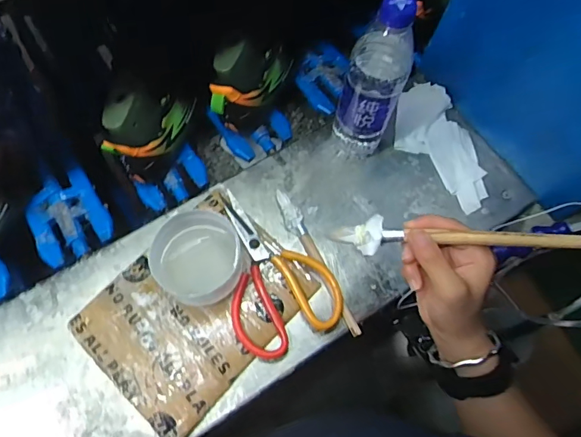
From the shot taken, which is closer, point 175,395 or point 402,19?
point 402,19

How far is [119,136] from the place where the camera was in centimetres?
50.3

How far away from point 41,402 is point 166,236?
21.7 cm

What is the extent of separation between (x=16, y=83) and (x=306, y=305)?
0.55m

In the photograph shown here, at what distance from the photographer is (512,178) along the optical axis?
641 millimetres

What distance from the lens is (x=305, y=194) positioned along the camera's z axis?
23.29 inches

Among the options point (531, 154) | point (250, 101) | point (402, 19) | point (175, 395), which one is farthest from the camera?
point (531, 154)

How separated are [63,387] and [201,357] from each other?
15.0cm

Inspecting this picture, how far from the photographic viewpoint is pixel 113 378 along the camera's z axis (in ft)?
1.56

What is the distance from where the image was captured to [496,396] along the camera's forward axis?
40.1cm

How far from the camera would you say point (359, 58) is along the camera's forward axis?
0.48 meters

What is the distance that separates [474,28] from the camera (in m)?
0.55

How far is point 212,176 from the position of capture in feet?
2.42

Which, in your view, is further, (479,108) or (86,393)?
(479,108)

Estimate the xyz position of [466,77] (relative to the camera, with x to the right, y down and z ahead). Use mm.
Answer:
(248, -199, 647)

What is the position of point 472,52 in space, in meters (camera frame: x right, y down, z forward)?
(0.232, -0.212, 0.584)

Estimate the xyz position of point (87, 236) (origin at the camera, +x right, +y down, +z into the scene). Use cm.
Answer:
(-26.7, 2.4, 58.1)

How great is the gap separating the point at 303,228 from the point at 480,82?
0.32m

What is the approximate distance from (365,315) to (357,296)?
0.02 m

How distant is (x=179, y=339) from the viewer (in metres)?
0.49

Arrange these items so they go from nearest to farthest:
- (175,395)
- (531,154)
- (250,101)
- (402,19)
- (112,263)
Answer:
1. (402,19)
2. (175,395)
3. (112,263)
4. (250,101)
5. (531,154)

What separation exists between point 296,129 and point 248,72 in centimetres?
23.5

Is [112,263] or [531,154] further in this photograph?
[531,154]
